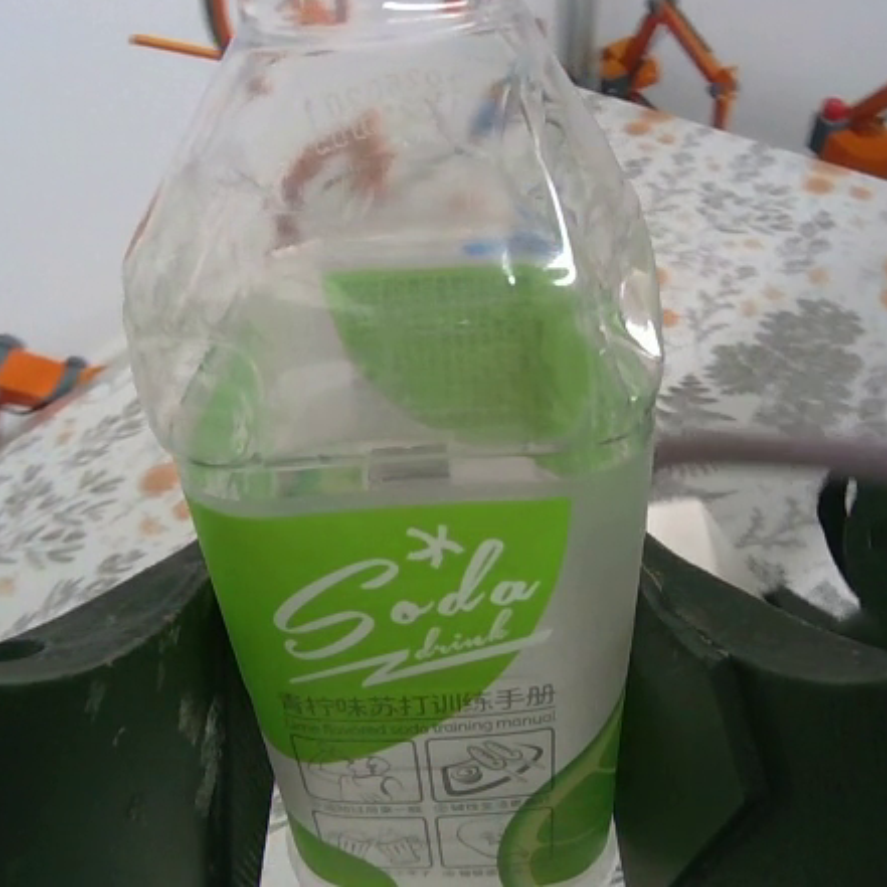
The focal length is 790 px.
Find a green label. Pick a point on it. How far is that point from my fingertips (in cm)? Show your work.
Where the fingertips would meet: pixel (437, 505), depth ≈ 14.9 cm
Green label: pixel (350, 606), depth ≈ 8.3 cm
Forward = object depth − fingertip depth = 8.3 − 14.9 = -6.6 cm
Right of the fingertips ≈ -1.0 cm
Down from the fingertips ≈ 0.2 cm
Total distance = √(forward² + right² + down²) = √((-6.6)² + (-1.0)² + 0.2²) = 6.7 cm
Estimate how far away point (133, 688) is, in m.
0.073
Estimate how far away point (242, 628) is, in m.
0.089
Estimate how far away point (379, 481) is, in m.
0.078
